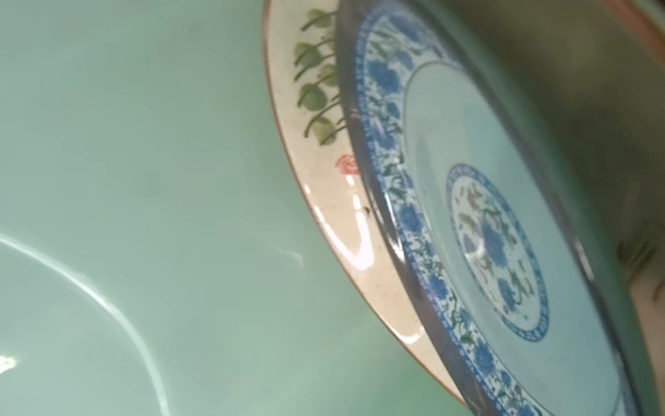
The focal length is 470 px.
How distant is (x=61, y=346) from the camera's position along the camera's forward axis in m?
0.199

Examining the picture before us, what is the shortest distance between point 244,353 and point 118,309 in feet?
0.178

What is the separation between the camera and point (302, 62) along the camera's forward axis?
161 millimetres

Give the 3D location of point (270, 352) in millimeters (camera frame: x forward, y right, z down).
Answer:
(230, -28, 66)

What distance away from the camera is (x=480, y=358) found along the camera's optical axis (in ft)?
0.463

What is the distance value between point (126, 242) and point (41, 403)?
2.58 inches

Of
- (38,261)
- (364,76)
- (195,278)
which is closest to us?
(364,76)

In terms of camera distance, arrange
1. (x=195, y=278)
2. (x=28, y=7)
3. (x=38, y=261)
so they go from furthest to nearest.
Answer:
(x=195, y=278) → (x=38, y=261) → (x=28, y=7)

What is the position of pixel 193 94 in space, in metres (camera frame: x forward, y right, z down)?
(0.198, -0.049, -0.038)

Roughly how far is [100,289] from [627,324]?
18.9 centimetres

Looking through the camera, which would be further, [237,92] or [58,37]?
[237,92]

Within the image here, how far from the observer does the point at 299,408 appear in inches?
8.97

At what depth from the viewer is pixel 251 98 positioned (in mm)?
208

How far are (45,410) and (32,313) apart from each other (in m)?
0.037

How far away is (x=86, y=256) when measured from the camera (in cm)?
19.5

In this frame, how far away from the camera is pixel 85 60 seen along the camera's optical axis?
0.180m

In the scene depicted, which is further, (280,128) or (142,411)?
(142,411)

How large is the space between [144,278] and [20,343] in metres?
0.044

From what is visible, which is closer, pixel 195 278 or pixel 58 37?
pixel 58 37

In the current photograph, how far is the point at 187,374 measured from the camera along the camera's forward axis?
0.218m

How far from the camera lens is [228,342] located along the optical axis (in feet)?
0.731

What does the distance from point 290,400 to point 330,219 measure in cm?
9.1

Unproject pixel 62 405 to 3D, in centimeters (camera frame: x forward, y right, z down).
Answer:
(20.3, -10.2, 7.3)
